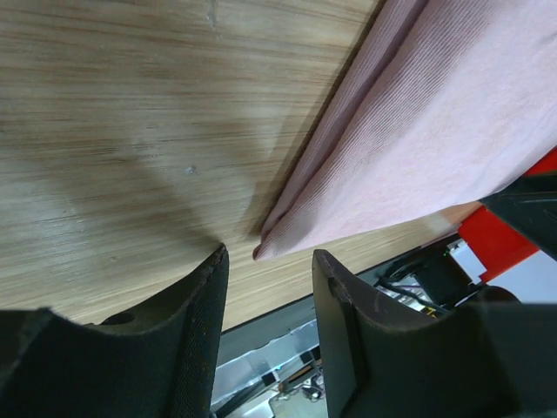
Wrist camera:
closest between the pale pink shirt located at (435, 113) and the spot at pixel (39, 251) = The spot at pixel (39, 251)
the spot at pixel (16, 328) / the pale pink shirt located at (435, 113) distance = 12.5 centimeters
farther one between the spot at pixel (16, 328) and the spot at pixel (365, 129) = The spot at pixel (365, 129)
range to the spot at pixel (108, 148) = 7.6 centimeters
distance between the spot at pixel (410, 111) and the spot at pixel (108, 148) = 8.8 centimeters
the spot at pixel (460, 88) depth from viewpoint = 11.4 centimeters
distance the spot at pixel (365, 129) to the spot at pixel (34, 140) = 8.7 centimeters
